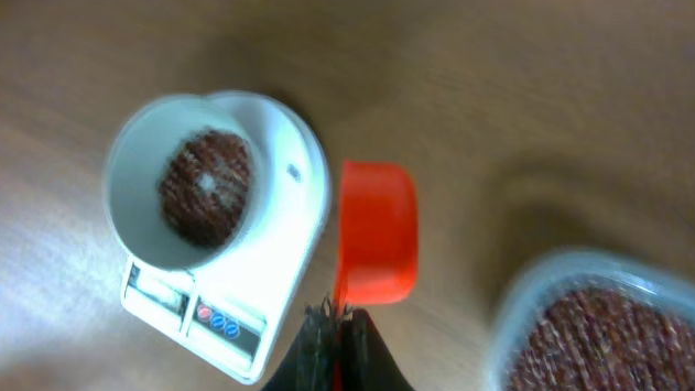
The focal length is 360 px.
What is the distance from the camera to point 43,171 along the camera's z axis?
380 mm

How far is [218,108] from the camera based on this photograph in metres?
0.244

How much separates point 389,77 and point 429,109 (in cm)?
4.3

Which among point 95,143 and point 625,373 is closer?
point 625,373

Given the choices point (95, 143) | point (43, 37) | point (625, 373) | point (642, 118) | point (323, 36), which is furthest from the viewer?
point (43, 37)

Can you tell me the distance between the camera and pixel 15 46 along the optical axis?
15.82 inches

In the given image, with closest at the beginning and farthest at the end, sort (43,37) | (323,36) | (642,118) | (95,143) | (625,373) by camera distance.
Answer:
1. (625,373)
2. (642,118)
3. (323,36)
4. (95,143)
5. (43,37)

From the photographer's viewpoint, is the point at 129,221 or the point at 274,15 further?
the point at 274,15

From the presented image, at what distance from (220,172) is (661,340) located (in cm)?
29.6

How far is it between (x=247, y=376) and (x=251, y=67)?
26.8 cm

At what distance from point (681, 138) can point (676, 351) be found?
141 mm

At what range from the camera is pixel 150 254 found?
0.804ft

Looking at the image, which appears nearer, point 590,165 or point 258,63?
point 590,165

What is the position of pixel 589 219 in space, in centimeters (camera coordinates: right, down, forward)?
(17.1, 1.7, 25.1)

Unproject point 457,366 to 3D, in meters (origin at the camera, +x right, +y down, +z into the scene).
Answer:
(0.083, 0.128, 0.267)

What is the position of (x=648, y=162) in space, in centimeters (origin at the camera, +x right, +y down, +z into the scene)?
(20.7, -2.3, 24.5)

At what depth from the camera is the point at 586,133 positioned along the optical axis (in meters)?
0.256

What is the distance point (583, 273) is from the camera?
0.619ft

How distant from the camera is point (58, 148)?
37.7 cm

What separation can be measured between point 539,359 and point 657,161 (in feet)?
0.527

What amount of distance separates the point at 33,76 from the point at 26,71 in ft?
0.041

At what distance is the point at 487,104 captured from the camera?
27.4 cm

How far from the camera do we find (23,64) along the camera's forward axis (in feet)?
1.303
